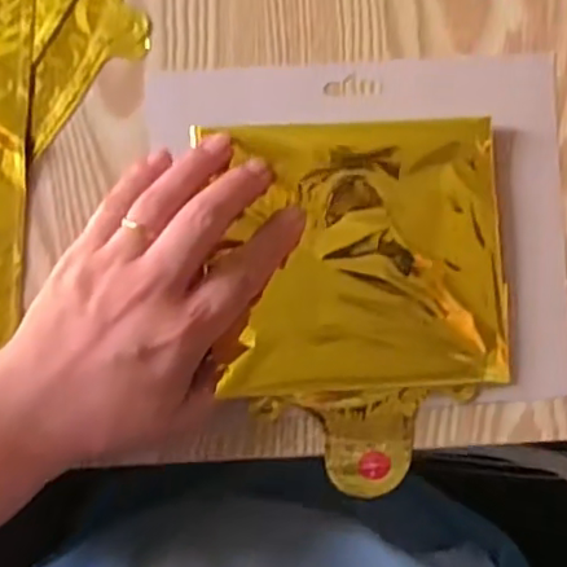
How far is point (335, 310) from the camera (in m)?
0.34
